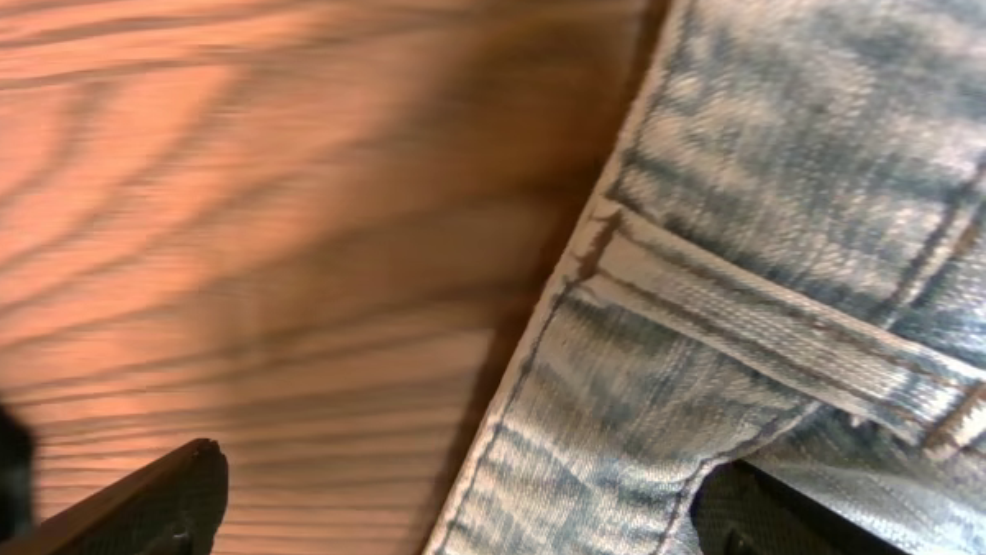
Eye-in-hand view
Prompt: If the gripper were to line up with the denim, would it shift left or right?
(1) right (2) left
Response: (1) right

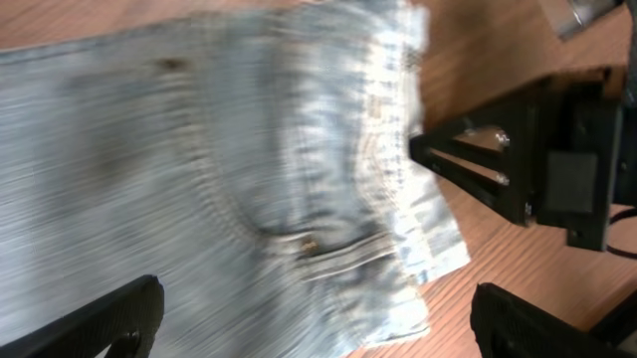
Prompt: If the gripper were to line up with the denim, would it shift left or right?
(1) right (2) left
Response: (2) left

